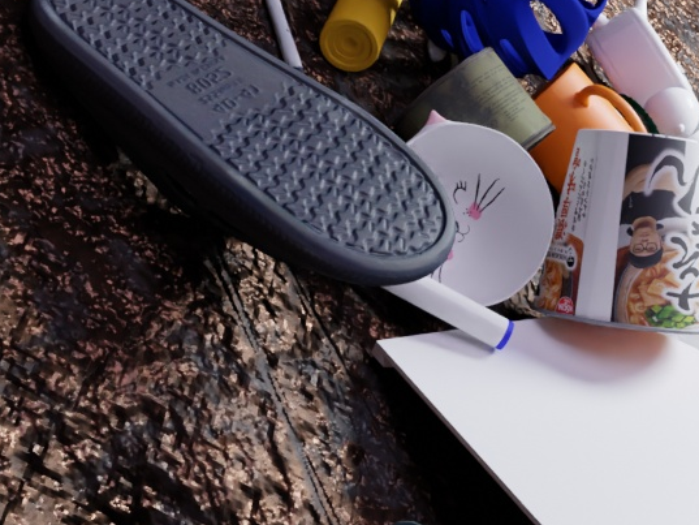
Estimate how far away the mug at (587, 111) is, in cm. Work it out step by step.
Edges: (532, 157), (621, 95)
Real size ≈ 8.5 cm
Size in pixels = √((621 − 532)² + (157 − 95)²) = 108 px
Focal length ≈ 1190 px
Distance = focal length × real size / size in pixels = 1190 × 8.5 / 108 = 93.7 cm
